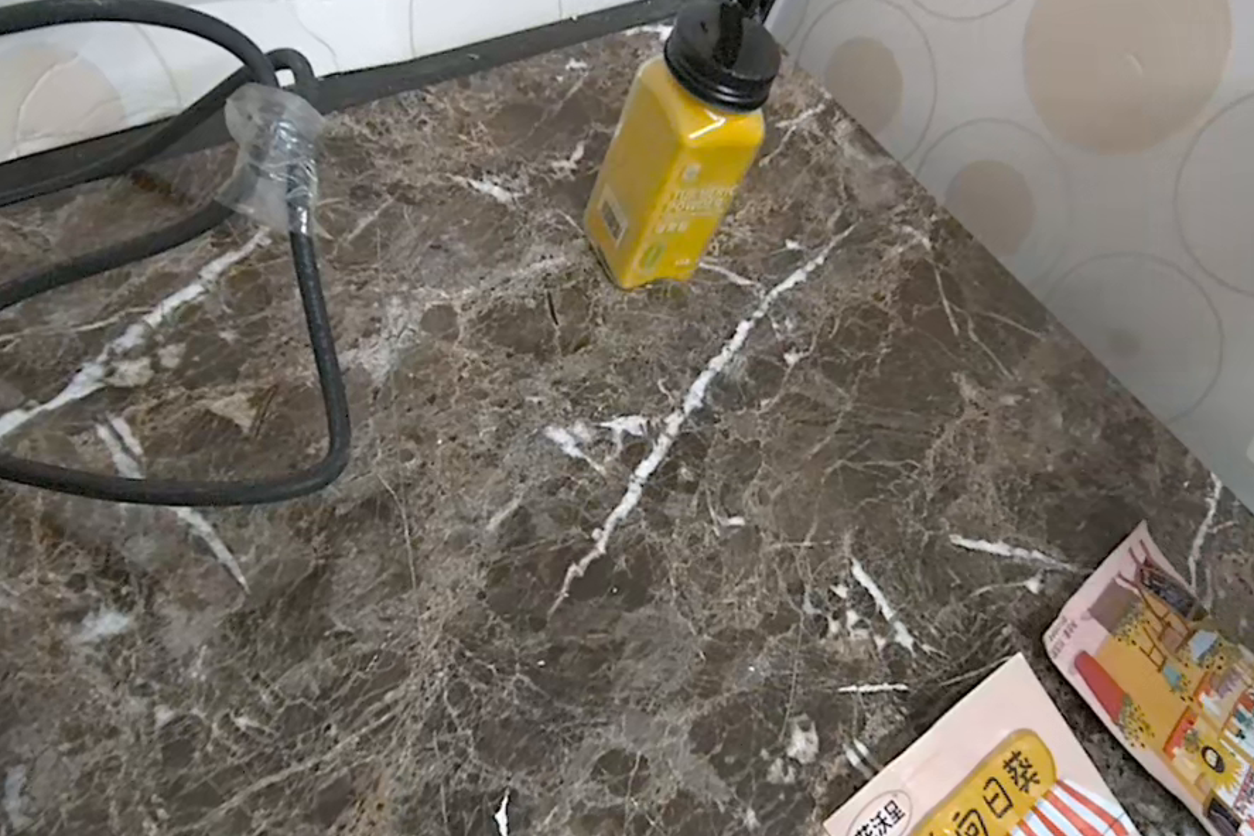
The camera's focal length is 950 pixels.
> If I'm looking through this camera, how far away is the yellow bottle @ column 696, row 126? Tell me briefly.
The yellow bottle @ column 696, row 126 is at a depth of 35.2 cm.
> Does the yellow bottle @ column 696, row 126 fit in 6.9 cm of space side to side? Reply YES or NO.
YES
